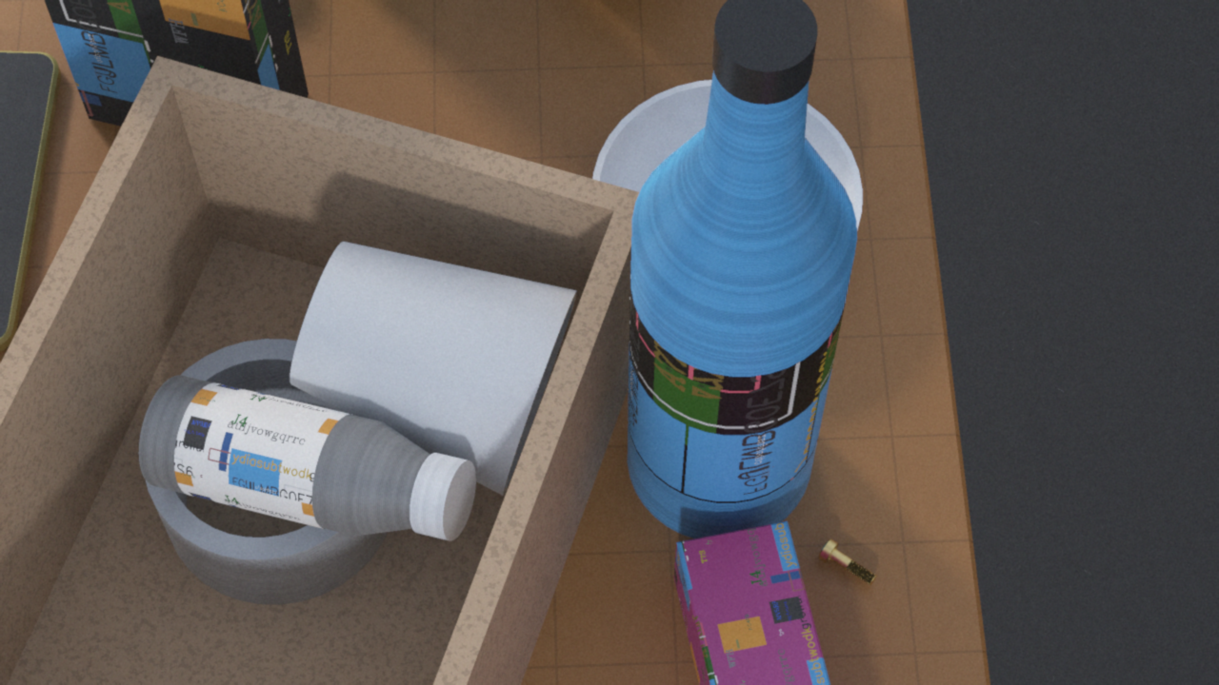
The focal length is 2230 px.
1. Tell me if the bottle seen at (300, 462) is nearer to the camera than 1000 millimeters. Reply YES or NO.
YES.
2. Point (317, 274) and point (348, 289): which one is nearer to the camera? Tell me briefly.
Between point (317, 274) and point (348, 289), the one that comes first in depth is point (348, 289).
3. Could you figure out which of the bolt seen at (845, 561) and point (973, 42) is farther away? Tell me briefly.
As for the bolt seen at (845, 561) and point (973, 42), the farther away is point (973, 42).
4. 1000 millimeters — is the cup seen at (433, 352) closer than that to the camera? Reply YES or NO.
YES.
5. What is the direct line distance between the bolt seen at (845, 561) and point (265, 533)? Tell me briefly.
From the bolt seen at (845, 561) to point (265, 533) it is 233 millimeters.
6. Let me know the depth of point (599, 269). Tell me briefly.
Along the camera's viewing axis, point (599, 269) is 818 millimeters out.
7. How much distance separates the camera from point (152, 412)? Tell me briefly.
Relative to the camera, point (152, 412) sits at a depth of 825 millimeters.
8. Quick one: depth of point (265, 533)? Tell me briefly.
Point (265, 533) lies at roughly 896 millimeters from the camera.
